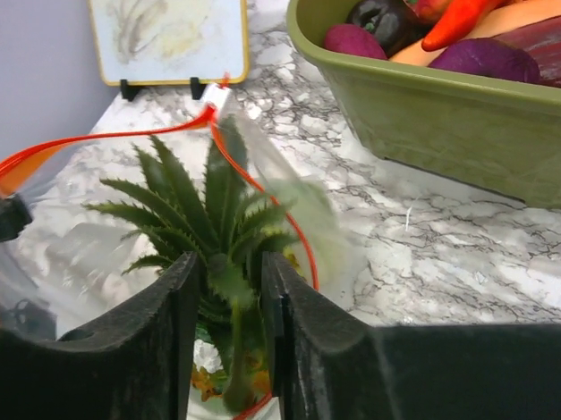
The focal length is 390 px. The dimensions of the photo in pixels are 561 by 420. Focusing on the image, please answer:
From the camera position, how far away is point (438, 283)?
0.344 metres

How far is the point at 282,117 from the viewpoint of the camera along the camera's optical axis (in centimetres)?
49.0

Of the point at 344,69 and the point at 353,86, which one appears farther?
the point at 353,86

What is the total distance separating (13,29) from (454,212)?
62.8cm

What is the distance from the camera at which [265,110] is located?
50.6 centimetres

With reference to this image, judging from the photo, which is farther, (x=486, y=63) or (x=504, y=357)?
(x=486, y=63)

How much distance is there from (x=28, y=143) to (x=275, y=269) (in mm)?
643

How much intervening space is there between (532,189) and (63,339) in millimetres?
340

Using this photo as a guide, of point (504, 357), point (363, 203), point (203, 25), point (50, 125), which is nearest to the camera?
point (504, 357)

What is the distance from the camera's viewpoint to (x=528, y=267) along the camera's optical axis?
32.5cm

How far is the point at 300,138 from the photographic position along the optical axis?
18.31 inches

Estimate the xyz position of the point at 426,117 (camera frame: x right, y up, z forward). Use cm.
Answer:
(10.2, 6.5, 28.2)

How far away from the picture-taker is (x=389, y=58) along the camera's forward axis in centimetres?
35.2

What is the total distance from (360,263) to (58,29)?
22.69 inches

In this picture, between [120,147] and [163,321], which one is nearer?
[163,321]

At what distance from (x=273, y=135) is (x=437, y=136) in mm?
225

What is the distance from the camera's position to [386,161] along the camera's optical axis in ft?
1.353

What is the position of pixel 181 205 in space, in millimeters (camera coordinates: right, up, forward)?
(-39, 2, 149)

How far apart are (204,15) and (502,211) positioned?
1.368 feet

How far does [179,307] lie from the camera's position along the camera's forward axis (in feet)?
0.337

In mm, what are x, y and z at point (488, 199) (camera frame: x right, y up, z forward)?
(185, 9, 359)

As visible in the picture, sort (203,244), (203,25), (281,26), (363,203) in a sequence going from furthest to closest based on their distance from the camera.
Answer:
(281,26) > (203,25) > (363,203) > (203,244)

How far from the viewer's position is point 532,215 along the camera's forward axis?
341mm
